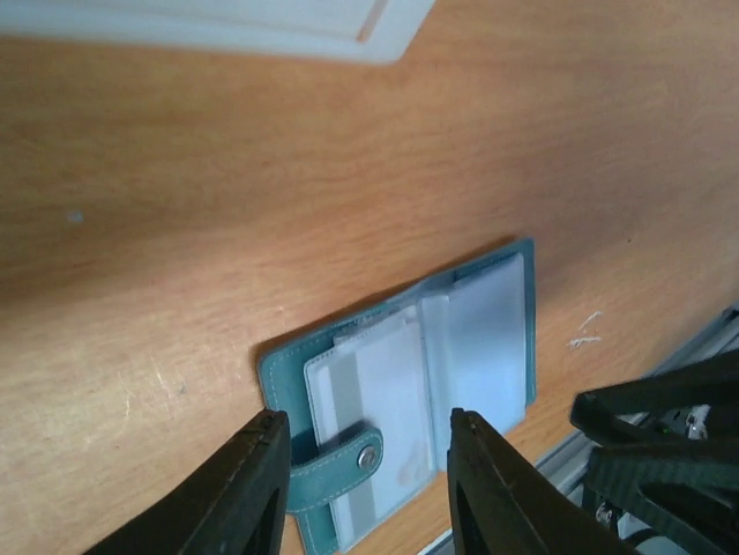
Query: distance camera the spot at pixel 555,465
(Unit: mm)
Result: approx. 328 millimeters
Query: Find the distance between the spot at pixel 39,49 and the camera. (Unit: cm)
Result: approx. 11 centimeters
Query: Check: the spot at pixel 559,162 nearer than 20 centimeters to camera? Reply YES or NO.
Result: NO
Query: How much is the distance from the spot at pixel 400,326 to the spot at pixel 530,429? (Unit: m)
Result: approx. 0.16 meters
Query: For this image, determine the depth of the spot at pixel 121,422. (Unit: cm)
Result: approx. 14 centimeters
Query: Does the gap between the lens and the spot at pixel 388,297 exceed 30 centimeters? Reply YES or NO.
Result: NO
